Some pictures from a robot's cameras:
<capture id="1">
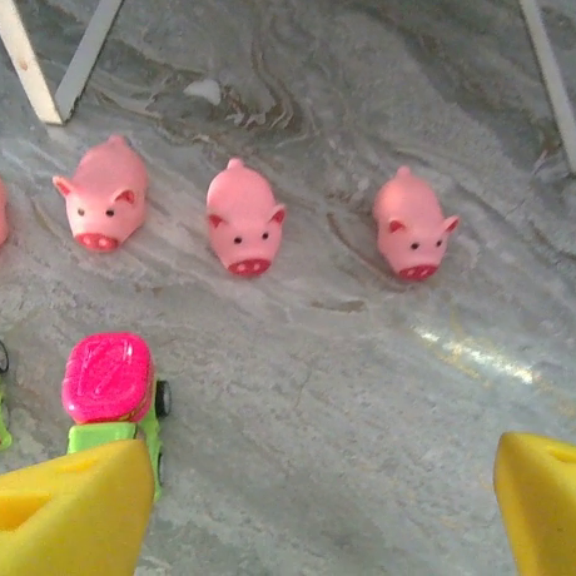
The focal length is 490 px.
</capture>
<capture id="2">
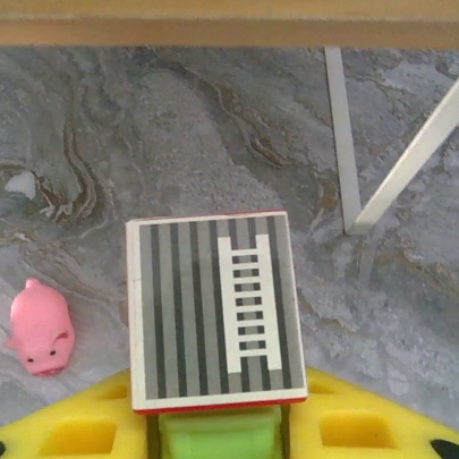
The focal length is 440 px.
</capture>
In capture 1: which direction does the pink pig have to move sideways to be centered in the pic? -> right
